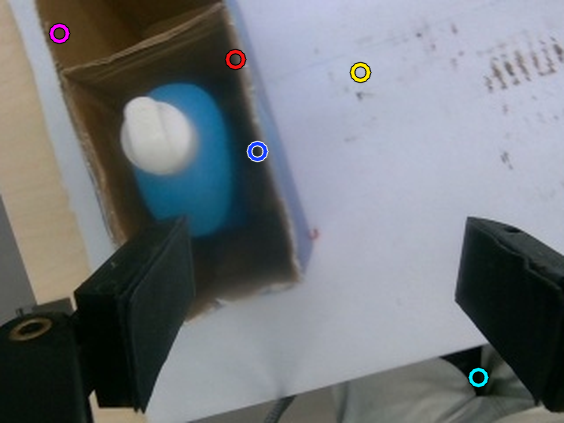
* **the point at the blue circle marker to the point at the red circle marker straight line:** 50 millimetres.
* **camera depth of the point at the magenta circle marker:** 215 millimetres.
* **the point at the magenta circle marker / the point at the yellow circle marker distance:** 242 millimetres.
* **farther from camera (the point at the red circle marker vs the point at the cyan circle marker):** The point at the cyan circle marker.
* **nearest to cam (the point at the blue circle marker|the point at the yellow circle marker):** The point at the blue circle marker.
